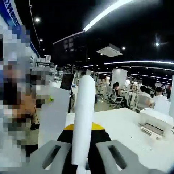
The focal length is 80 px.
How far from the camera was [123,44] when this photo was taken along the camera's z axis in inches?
105.02

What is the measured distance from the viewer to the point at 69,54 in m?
0.81

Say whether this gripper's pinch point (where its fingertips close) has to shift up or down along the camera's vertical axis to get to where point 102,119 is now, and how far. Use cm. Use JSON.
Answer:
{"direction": "down", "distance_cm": 25.8}

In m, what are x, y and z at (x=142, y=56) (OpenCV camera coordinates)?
(2.988, -1.619, 3.034)

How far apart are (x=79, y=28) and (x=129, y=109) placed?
281.4 cm

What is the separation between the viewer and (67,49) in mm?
799

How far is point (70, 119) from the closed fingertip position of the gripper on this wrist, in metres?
0.54

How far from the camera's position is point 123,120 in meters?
0.67

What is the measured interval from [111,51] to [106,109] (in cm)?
253.0

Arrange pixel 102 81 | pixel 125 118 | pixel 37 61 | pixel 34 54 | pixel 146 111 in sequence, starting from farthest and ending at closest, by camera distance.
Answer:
1. pixel 102 81
2. pixel 37 61
3. pixel 34 54
4. pixel 125 118
5. pixel 146 111

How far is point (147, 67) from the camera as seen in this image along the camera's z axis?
13.234 ft

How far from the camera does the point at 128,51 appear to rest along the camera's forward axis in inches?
122.68

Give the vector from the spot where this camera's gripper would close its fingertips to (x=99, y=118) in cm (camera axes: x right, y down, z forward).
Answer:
(12.4, 25.1, 58.3)

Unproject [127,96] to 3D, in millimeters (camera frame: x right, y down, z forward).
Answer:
(1942, 452, 3277)

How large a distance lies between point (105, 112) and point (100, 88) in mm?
4170

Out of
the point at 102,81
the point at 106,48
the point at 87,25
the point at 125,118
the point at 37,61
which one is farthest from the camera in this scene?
the point at 102,81

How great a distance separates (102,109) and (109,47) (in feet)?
8.41

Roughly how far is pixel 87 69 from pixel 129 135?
5.53 meters

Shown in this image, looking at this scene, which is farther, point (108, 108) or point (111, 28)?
point (108, 108)

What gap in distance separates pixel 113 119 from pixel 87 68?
525.1 cm

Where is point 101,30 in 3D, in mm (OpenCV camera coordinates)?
(536, -1975, 2103)

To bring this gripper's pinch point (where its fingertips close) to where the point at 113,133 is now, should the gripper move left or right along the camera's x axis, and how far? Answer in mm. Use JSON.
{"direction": "right", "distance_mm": 193}

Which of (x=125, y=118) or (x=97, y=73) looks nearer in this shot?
(x=125, y=118)

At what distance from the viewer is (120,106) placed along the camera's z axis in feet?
10.40

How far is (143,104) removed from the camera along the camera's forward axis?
191.9 centimetres

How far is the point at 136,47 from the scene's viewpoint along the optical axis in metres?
2.44

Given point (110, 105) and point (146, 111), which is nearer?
point (146, 111)
